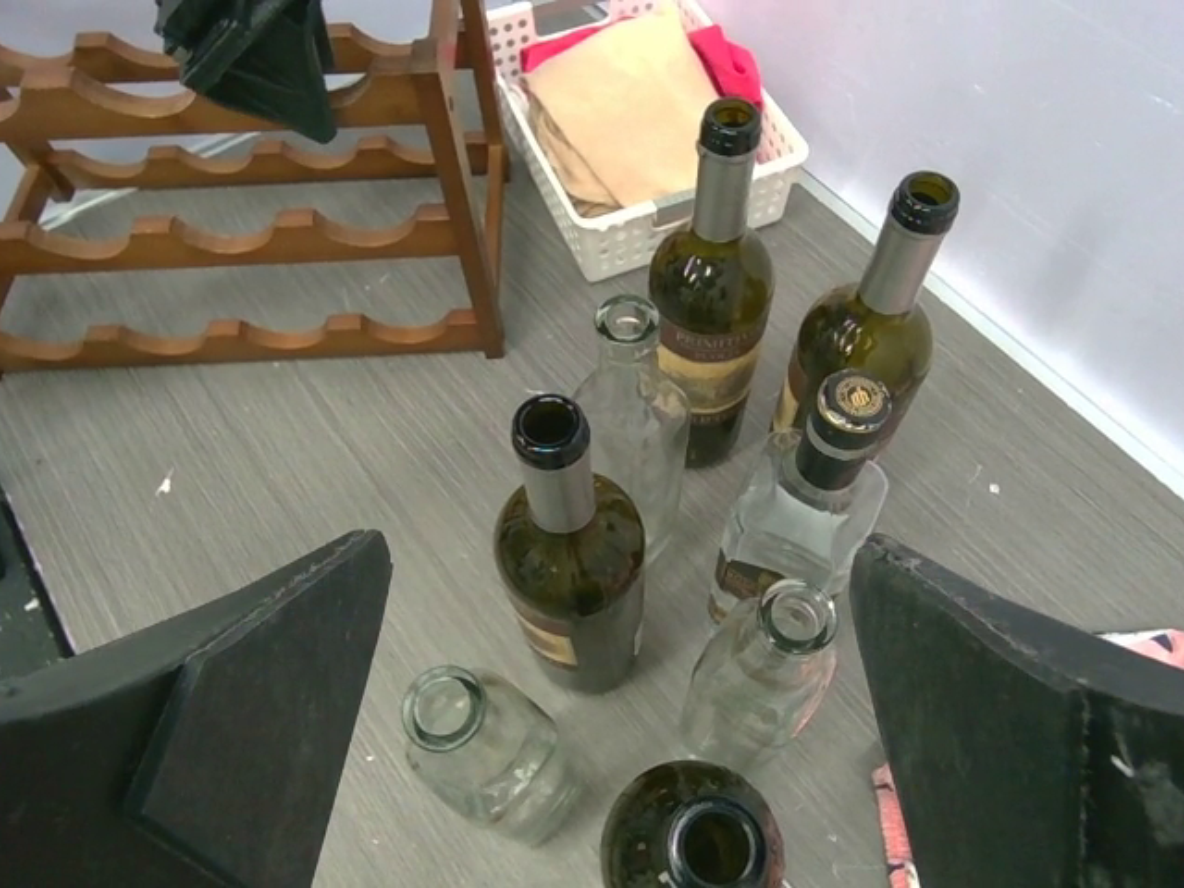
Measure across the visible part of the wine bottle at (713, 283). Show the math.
Real size ≈ 6.9 cm
Edge pixels: (650, 283), (772, 283)
Apparent size = 772 - 650 = 122 px
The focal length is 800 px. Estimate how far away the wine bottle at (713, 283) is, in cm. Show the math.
Distance from the camera = focal length × real size / apparent size = 800 × 6.9 / 122 = 45.2 cm
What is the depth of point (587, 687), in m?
0.508
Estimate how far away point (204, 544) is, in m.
0.581
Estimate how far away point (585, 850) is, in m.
0.485
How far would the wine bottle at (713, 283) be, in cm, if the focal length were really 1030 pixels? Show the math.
Distance from the camera = focal length × real size / apparent size = 1030 × 6.9 / 122 = 58.3 cm
